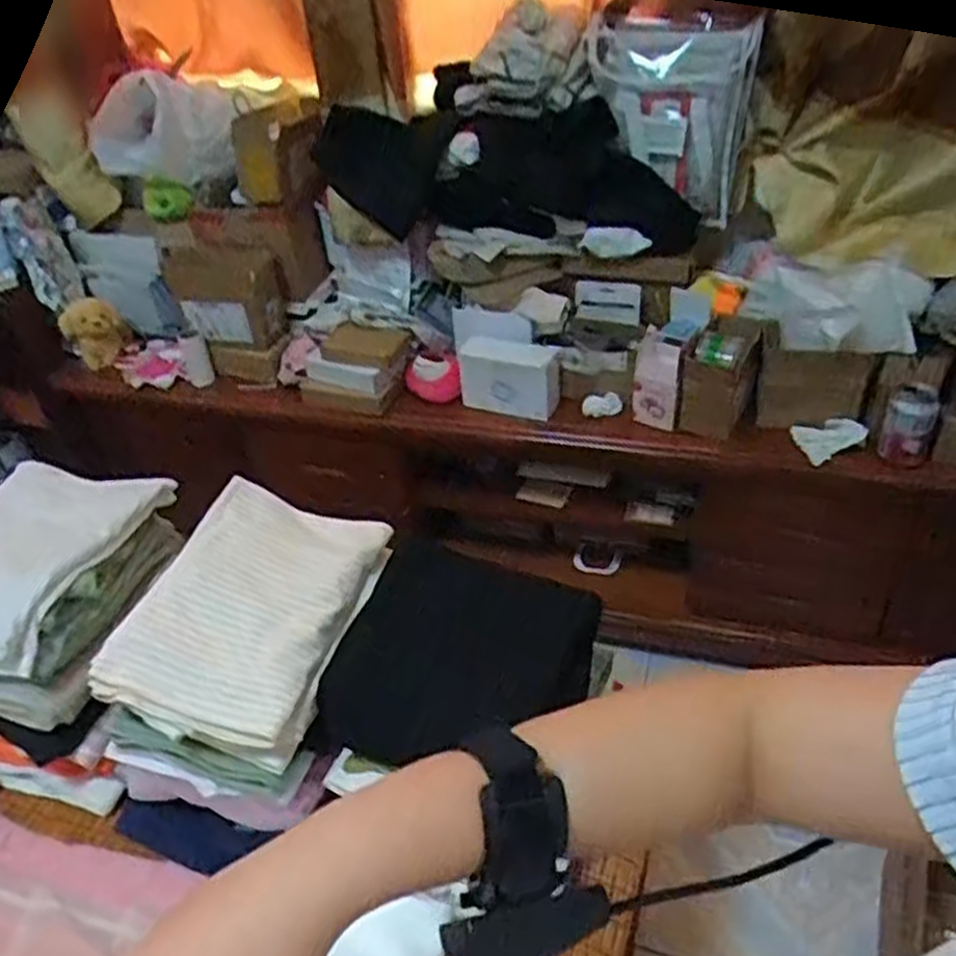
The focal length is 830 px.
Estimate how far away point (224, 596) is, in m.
0.86
